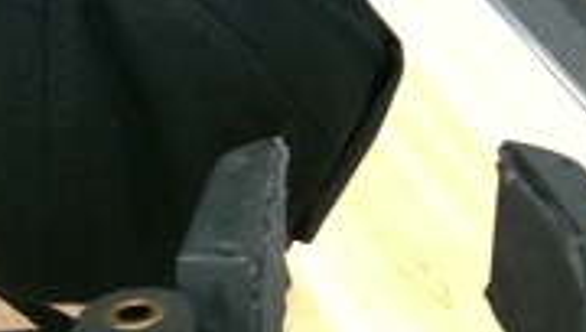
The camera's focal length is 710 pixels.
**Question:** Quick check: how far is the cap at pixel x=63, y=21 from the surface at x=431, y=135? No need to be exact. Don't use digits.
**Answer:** three hundred thirty-seven millimetres

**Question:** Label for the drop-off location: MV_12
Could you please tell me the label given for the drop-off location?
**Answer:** The drop-off location's label is MV_12.

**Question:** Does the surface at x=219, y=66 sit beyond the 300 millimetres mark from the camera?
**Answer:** nope

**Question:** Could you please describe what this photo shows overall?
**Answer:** A black fabric item with stitched seams, which looks like a cap, fills the upper left of the view. Two dark gripper fingers with worn edges reach in from the bottom and the right, and a brass-coloured ring sits in a dark part at the lower left. Behind them is a pale, wood-look surface.

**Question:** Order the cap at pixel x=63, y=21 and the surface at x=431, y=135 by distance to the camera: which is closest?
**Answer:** the cap at pixel x=63, y=21

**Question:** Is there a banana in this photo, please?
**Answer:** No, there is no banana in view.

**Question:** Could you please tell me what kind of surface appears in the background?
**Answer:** It is a pale yellowish surface that looks like wood.

